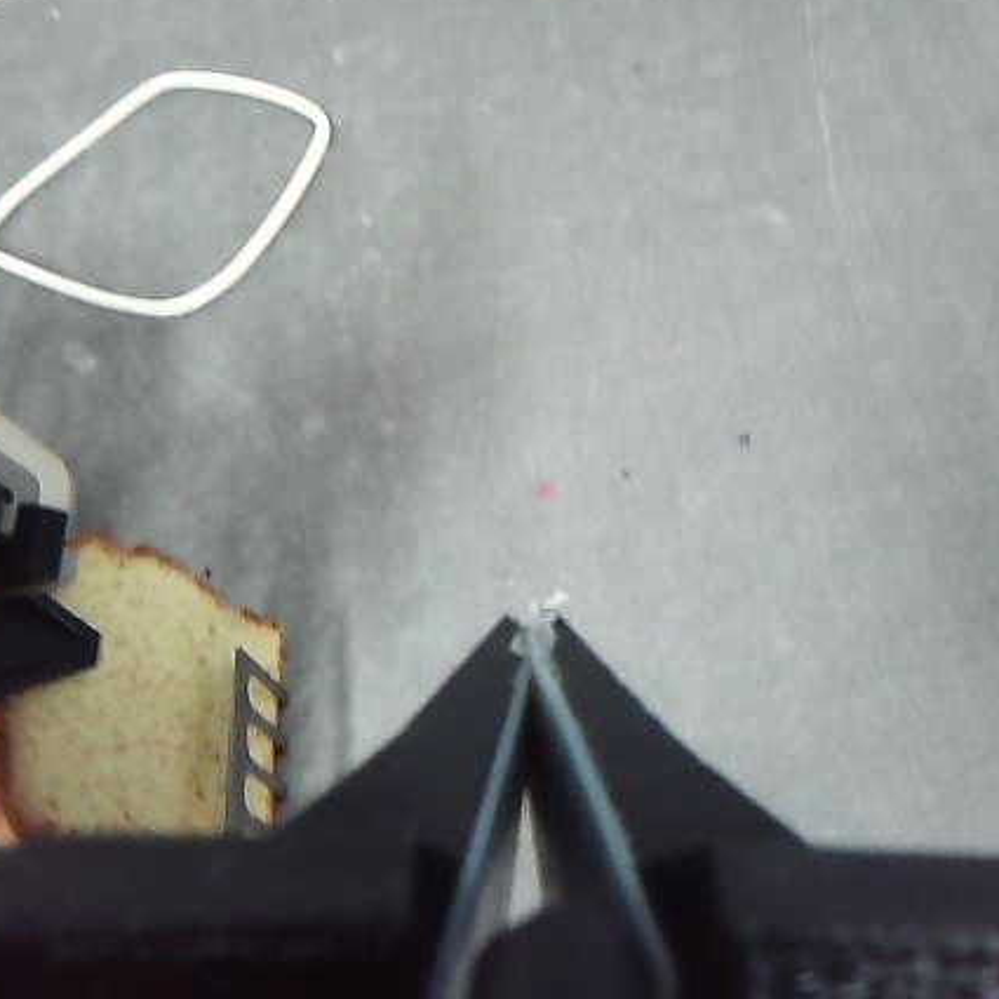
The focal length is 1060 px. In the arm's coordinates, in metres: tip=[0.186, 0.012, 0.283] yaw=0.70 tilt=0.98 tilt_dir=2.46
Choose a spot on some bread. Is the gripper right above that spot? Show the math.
Bread: at (116, 746)
Where the gripper would land: (754, 946)
Offset right in the picture ~ -0.187 m
Offset up in the picture ~ 0.049 m
Picture right, in the arm's axes = (cos(yaw), sin(yaw)) = (cos(0.70), sin(0.70)) = (0.765, 0.644)
Picture up, in the arm's axes = (-sin(yaw), cos(yaw)) = (-0.644, 0.765)
Move = offset right * picture right + offset up * picture up = -0.187 * (0.765, 0.644) + 0.049 * (-0.644, 0.765) = (-0.175, -0.083) m
Target = tip + move = (0.186, 0.012) + (-0.175, -0.083) = (0.011, -0.071) m
Distance to move = sqrt((-0.175)**2 + (-0.083)**2) = 0.194 m
Lined up (within 0.02 m)? 0.194 >= 0.02, so no
